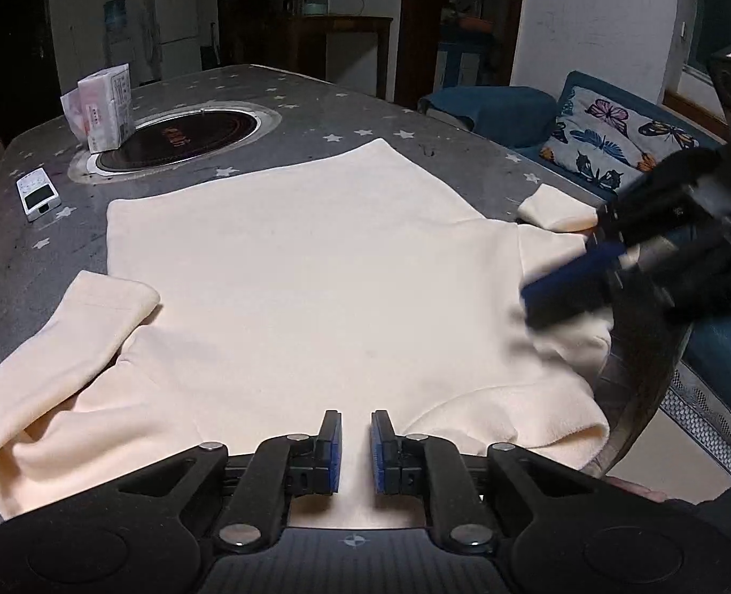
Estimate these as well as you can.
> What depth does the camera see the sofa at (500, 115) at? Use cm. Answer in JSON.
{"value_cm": 125.1}
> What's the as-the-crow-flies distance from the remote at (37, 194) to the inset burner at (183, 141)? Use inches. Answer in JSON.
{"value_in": 8.2}
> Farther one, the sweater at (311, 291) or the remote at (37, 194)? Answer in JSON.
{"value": "remote"}
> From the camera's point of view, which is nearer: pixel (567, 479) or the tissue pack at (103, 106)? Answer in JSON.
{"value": "pixel (567, 479)"}
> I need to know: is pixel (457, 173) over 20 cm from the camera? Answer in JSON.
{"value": true}
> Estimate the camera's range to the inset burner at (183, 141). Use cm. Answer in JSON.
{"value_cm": 46.5}
